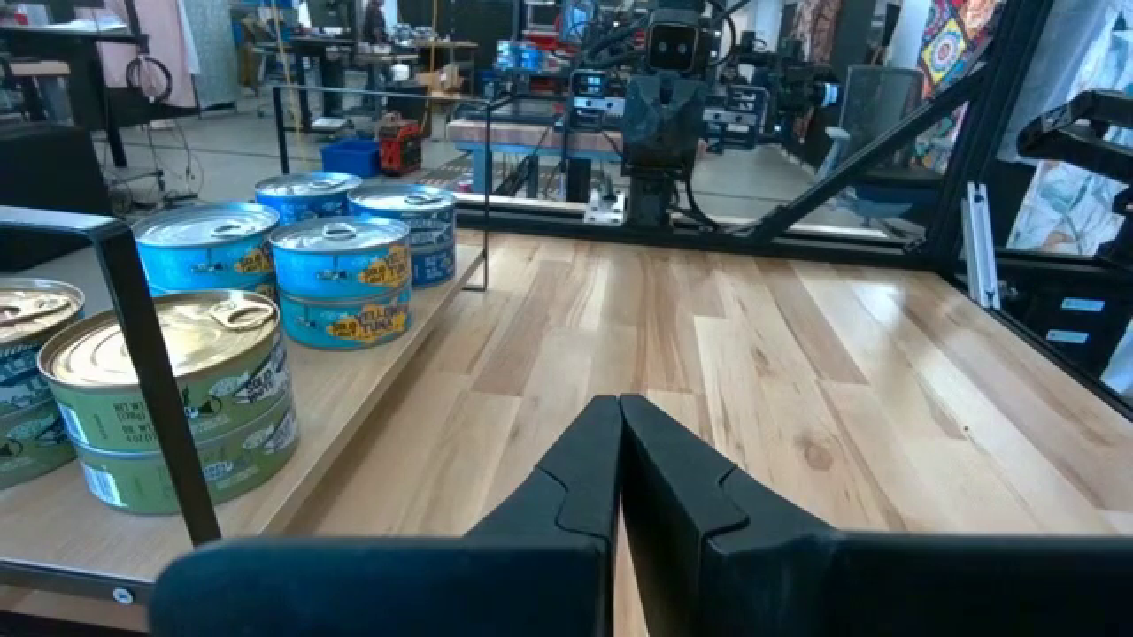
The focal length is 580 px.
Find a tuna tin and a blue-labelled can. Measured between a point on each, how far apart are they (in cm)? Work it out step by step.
Tuna tin: at (225, 347), depth ≈ 23.2 cm
Blue-labelled can: at (340, 253), depth ≈ 33.6 cm
Difference across the image ≈ 5.1 cm
Depth difference = 33.6 - 23.2 = 10.4 cm
Total distance = sqrt(difference across the image^2 + depth difference^2) = sqrt(5.1^2 + 10.4^2) = 11.6 cm
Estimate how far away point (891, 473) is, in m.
0.354
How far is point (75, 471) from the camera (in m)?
0.250
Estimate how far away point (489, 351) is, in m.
0.465
